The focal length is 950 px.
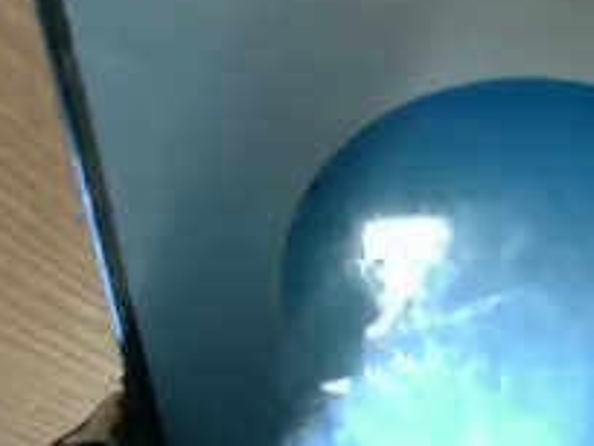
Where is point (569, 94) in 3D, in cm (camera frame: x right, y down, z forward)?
(2.0, -0.9, 6.7)

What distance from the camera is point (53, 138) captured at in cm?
19.0

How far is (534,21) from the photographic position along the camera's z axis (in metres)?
0.065

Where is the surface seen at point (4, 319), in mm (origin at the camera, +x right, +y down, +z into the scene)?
(-60, 20, 230)

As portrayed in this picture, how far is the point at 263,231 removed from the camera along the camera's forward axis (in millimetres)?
82

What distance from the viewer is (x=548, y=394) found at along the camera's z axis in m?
0.082

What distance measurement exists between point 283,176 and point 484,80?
0.061 ft

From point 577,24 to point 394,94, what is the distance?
0.015 meters

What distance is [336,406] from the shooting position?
8.9cm

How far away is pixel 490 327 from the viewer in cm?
8.0

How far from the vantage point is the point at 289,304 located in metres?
0.085

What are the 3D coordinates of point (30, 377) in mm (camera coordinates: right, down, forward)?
(-59, 35, 250)

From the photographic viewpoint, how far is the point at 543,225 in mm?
74

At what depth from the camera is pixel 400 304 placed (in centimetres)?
8.2

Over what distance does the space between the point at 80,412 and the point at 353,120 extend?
0.212 m

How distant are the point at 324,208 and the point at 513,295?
0.056 feet
